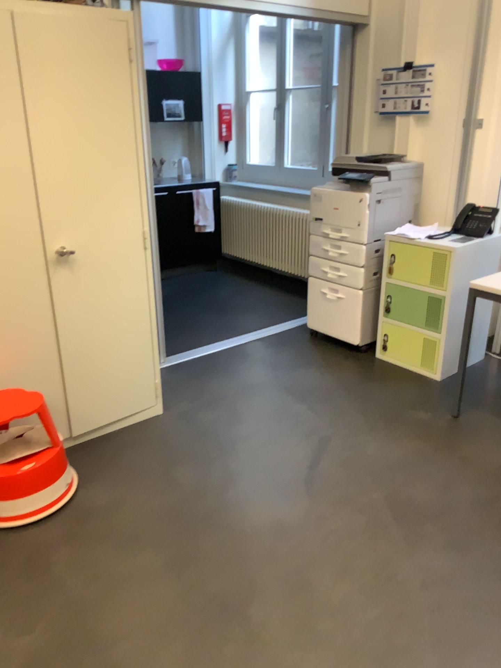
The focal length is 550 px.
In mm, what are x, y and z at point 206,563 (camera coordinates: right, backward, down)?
(-153, -1949, 838)

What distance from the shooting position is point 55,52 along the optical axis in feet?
6.97

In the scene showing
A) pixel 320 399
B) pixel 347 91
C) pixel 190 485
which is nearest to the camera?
pixel 190 485

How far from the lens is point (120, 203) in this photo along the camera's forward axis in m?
2.49

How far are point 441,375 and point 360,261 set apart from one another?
86 cm

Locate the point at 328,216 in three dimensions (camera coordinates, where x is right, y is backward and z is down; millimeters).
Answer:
(524, -3641, -727)

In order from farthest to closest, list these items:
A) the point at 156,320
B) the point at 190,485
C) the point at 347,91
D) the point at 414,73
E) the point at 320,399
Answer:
1. the point at 347,91
2. the point at 414,73
3. the point at 320,399
4. the point at 156,320
5. the point at 190,485

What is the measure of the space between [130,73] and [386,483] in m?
2.07

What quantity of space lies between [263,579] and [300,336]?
7.45 ft

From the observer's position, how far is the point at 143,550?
201 cm

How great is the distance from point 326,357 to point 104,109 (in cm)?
205

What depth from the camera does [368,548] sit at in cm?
202

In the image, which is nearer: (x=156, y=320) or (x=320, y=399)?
(x=156, y=320)

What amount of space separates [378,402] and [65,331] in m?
1.70

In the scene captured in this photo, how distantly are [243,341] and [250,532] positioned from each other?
6.26 feet

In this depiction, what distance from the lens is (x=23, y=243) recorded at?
2254 millimetres

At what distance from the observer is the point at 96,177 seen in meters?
2.38

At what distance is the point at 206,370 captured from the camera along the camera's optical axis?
3.45 metres

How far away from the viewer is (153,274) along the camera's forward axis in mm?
2760

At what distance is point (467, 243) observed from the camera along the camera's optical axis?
3.00m

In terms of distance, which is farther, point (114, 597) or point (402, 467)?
point (402, 467)

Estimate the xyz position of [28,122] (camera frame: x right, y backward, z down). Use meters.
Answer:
(-0.85, -2.13, -0.79)

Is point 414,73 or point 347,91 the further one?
point 347,91
